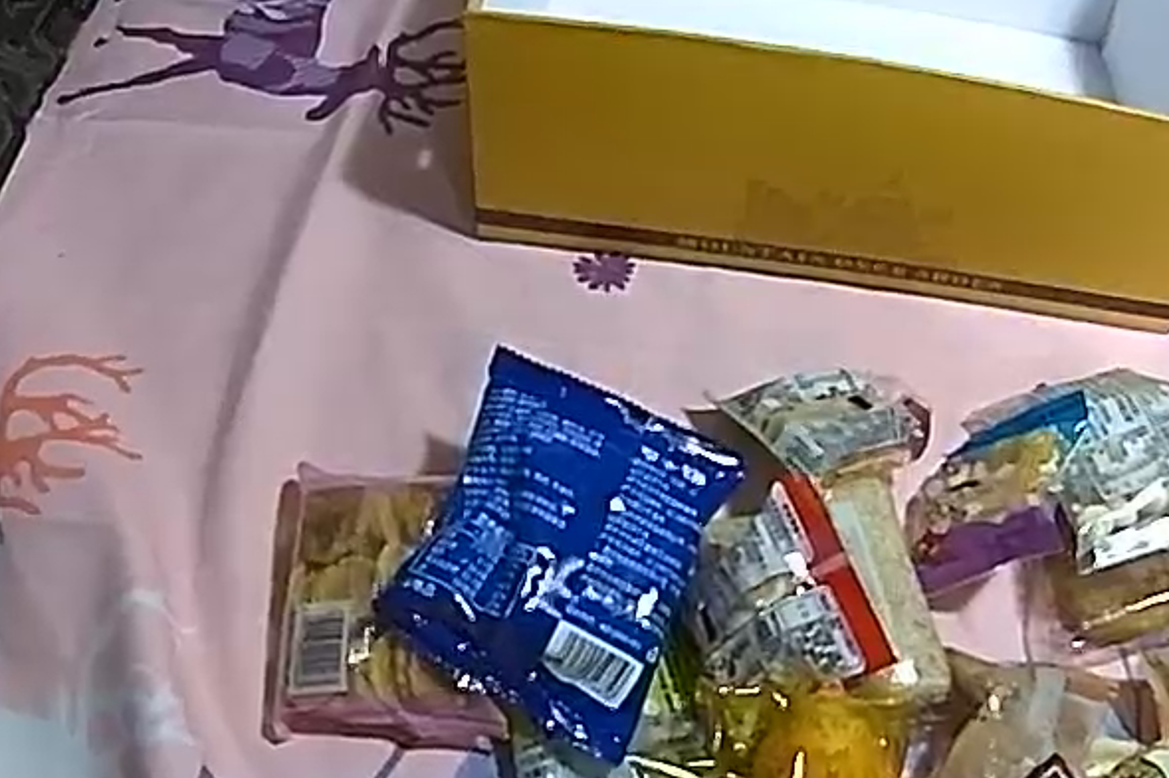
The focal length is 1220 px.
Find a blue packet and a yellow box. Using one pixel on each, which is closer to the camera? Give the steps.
Blue packet: at (547, 573), depth: about 38.3 cm
Yellow box: at (1011, 117), depth: about 43.3 cm
Compare the depths: 38.3 < 43.3
Closer to the camera: blue packet
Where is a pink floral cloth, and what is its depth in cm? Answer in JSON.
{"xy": [228, 270], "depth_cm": 53.0}
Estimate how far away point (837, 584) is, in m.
0.365
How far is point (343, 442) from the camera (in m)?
0.476
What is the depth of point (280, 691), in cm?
39.8
